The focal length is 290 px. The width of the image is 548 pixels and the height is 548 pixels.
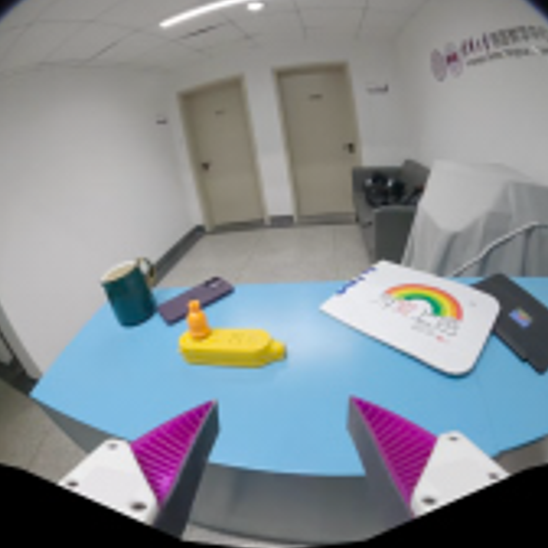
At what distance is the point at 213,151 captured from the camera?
357.5 centimetres

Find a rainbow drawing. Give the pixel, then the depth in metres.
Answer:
[425,311], 0.429 metres

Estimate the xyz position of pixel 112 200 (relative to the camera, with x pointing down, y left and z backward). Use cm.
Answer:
(-71.3, 151.0, -231.3)

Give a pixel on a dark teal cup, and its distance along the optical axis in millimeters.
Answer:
(132, 291), 523 millimeters

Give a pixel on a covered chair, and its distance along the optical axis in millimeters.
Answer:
[497, 223], 628 millimeters

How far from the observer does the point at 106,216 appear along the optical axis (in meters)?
2.228

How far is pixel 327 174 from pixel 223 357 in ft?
11.275

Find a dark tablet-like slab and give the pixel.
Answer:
(523,327)

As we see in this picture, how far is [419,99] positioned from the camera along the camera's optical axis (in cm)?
221.9

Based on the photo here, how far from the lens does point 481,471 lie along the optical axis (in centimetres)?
5.7

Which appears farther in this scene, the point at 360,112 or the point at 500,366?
the point at 360,112

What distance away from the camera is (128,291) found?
51.9cm

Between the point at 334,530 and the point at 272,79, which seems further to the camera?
the point at 272,79

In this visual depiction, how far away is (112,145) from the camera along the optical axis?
2237 mm

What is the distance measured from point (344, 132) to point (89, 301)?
3.314 metres

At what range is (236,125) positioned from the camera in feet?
11.055

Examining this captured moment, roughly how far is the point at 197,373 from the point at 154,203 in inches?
120.32

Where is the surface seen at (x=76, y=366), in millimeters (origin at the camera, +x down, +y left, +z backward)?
(178, 395, -445)

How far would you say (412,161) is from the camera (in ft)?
8.687

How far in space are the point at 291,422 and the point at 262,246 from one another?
9.606 feet

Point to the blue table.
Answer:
(269, 370)

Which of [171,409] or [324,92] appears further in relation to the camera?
[324,92]
